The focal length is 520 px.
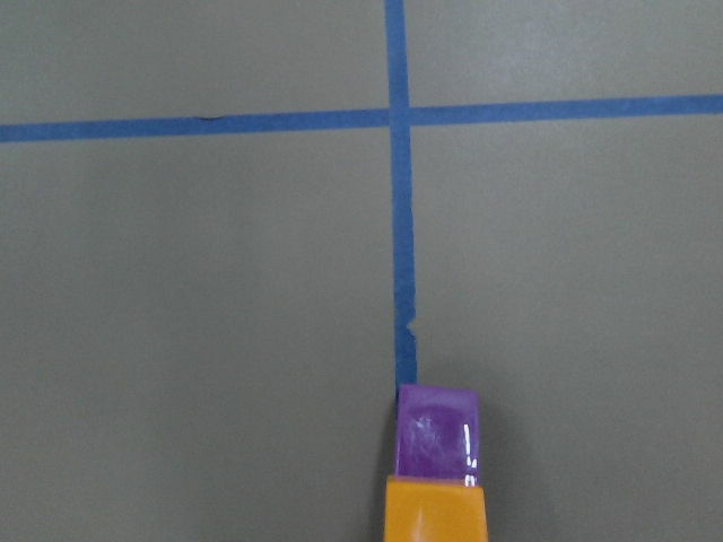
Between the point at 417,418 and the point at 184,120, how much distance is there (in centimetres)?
18.6

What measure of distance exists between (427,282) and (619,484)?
0.117 meters

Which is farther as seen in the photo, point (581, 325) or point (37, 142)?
point (37, 142)

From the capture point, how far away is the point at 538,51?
0.867ft

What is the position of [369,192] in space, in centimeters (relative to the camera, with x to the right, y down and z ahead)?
(0.3, -3.7, 25.3)

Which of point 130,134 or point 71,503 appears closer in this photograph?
point 71,503

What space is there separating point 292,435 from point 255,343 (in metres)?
0.044

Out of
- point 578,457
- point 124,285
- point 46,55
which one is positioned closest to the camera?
point 578,457

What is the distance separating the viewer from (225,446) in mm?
232

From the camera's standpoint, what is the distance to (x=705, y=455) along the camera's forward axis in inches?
8.62

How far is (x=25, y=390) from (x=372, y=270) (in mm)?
171

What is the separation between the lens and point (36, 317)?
25.0 centimetres

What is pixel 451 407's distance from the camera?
0.677 feet

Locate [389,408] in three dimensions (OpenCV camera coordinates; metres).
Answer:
(0.012, 0.061, 0.231)

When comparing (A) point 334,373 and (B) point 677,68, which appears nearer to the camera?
(A) point 334,373

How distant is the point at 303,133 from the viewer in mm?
262

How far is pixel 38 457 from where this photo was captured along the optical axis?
235mm

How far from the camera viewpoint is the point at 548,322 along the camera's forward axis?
0.235 meters

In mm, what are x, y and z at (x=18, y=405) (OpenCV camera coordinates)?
(-159, 63, 241)

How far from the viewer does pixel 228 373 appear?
238 mm

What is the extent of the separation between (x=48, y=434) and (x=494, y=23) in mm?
294

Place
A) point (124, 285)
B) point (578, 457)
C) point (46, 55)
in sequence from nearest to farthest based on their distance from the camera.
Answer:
point (578, 457) → point (124, 285) → point (46, 55)

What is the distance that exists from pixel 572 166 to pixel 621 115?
0.120 feet
